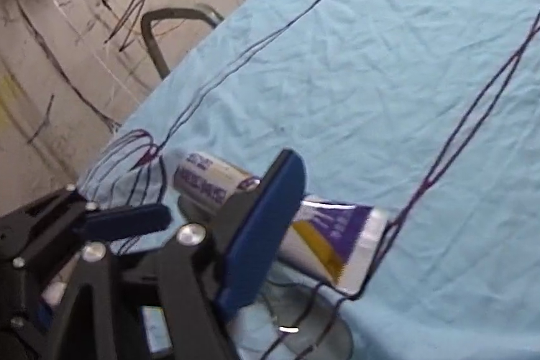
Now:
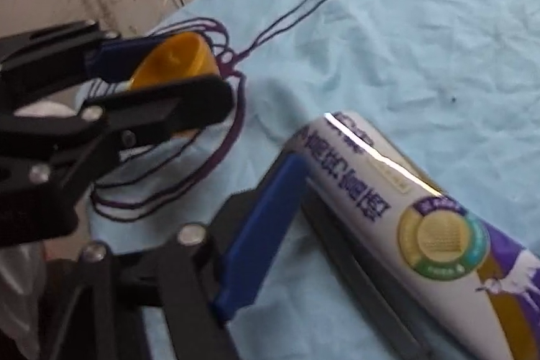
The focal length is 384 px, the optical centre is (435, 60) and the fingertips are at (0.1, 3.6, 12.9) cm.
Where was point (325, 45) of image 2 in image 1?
[206, 120]
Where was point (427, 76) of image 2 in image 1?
[267, 120]
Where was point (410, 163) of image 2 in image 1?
[254, 173]
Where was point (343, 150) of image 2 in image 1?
[211, 175]
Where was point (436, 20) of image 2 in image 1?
[272, 84]
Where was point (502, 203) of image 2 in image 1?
[312, 179]
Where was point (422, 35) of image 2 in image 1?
[264, 96]
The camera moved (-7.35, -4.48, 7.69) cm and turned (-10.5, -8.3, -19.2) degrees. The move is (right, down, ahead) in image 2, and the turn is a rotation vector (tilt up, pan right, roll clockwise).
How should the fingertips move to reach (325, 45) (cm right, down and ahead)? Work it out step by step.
In image 1: (206, 120)
Lens distortion: noticeable, but triangulation still works here
Corrected for the turn = (206, 120) rotated by (10.5, 8.3, 19.2) degrees = (279, -16)
Disparity in y = -16 − 45 = -61 px
Pixels from centre = -16 − 60 = -76 px
Depth = (focal length × move down − pixels from centre × move ahead) ÷ disparity = (384 × (-4.48) − (-76) × 7.69) ÷ (-61) = (-1720.32 − (-584.44)) ÷ (-61) = -1135.88 ÷ (-61) = 18.6 cm
Right of the camera ≈ -5.6 cm
Down from the camera ≈ -0.8 cm
From the fingertips = (right, down, depth) − fingertips = (-5.6, -0.8, 18.6) − (0.1, 3.6, 12.9) = (-5.7, -4.4, 5.7) cm
If I closed now, would that point be between the fingertips? no
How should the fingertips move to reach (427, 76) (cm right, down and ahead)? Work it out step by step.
In image 1: (267, 120)
Lens distortion: too large to triangulate
Depth by eye ≈ 17.2 cm
Right of the camera = (x − centre x) × depth ÷ focal length = (427 − 435) × 17.2 ÷ 384 = -0.4 cm
Down from the camera = (y − centre y) × depth ÷ focal length = (76 − 60) × 17.2 ÷ 384 = 0.7 cm
From the fingertips = (right, down, depth) − fingertips = (-0.4, 0.7, 17.2) − (0.1, 3.6, 12.9) = (-0.5, -2.9, 4.3) cm
If I closed now, would that point be between the fingertips? no
